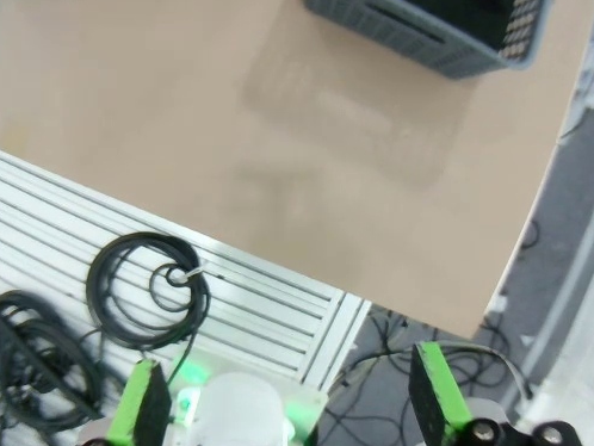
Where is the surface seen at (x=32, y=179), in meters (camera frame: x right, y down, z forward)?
(-0.389, -0.070, 0.558)

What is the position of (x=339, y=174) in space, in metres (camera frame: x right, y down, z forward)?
(0.044, -0.051, 0.454)

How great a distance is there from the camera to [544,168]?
470mm

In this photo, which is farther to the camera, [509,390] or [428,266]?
[509,390]

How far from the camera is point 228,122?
17.26 inches

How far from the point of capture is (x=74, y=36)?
0.41 meters

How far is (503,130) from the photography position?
0.46 meters

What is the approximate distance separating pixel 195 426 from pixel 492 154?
1.639 feet

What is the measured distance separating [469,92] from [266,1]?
0.803ft

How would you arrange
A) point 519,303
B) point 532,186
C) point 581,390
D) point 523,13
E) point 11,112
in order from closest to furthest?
1. point 523,13
2. point 11,112
3. point 532,186
4. point 581,390
5. point 519,303

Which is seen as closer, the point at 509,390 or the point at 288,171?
the point at 288,171

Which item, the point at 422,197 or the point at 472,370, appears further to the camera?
the point at 472,370

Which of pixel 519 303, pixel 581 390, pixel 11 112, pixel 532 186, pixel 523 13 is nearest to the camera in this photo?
pixel 523 13

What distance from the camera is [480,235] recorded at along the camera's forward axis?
47.5 centimetres

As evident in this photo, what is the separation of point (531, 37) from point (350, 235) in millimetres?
275

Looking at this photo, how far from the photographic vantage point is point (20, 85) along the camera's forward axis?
16.19 inches

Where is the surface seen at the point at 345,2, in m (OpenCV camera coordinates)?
(0.043, -0.204, 0.366)

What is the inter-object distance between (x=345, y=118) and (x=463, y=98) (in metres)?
0.14

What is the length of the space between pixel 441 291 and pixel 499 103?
0.23 m

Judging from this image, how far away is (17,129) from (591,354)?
171.8 centimetres

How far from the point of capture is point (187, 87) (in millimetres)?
430

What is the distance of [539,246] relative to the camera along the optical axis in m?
1.45

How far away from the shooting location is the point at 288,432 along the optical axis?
0.59 m
